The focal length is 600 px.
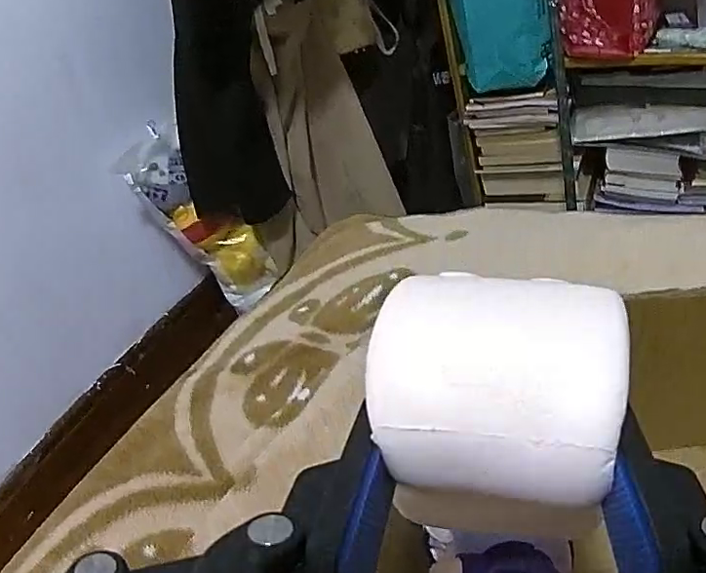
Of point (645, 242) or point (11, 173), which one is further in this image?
point (11, 173)

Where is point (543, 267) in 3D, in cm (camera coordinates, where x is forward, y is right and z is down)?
(47.6, 15.6, -1.5)

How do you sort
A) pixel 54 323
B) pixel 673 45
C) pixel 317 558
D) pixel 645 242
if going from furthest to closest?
pixel 54 323 → pixel 673 45 → pixel 645 242 → pixel 317 558

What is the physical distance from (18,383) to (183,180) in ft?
1.692

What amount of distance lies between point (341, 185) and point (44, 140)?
60.6cm

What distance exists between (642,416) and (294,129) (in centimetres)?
96.5

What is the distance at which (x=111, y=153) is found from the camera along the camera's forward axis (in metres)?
1.140

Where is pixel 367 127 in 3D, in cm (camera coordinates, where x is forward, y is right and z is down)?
(111.6, 2.1, -30.0)

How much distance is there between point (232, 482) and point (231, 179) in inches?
31.37

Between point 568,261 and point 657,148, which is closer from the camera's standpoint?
point 568,261

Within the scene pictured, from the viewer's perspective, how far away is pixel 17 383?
103.0cm

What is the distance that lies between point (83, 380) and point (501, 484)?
1.221 m

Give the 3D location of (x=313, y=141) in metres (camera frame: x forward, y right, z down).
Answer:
(1.145, -0.082, -0.277)

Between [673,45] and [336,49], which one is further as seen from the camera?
[336,49]

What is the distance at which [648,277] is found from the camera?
1.380 feet

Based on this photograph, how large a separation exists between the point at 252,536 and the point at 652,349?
0.714 ft

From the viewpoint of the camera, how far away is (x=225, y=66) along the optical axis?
1003 mm

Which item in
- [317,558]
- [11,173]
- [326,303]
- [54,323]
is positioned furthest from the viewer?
[54,323]

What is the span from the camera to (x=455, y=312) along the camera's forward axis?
107 mm

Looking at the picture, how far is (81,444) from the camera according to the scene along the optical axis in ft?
3.710

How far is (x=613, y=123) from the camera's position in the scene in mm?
1011

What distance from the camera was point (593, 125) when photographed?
1.030 m

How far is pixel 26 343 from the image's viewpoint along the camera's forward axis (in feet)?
3.421
